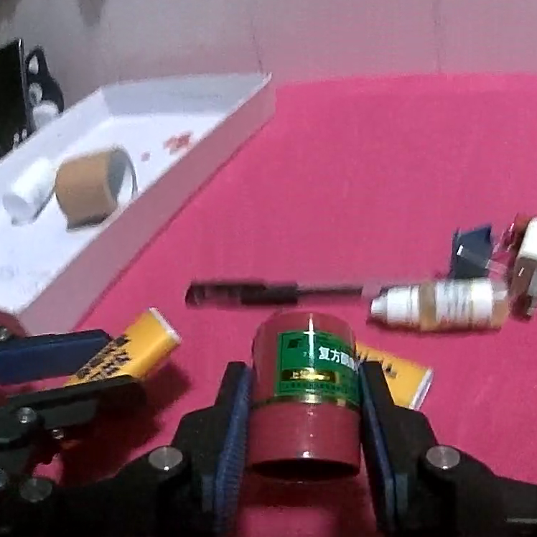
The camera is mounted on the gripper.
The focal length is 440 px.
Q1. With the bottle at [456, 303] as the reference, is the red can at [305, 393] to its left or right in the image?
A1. left

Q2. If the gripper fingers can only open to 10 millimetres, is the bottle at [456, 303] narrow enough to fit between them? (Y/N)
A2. N

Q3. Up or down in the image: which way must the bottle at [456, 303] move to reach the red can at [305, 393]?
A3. down

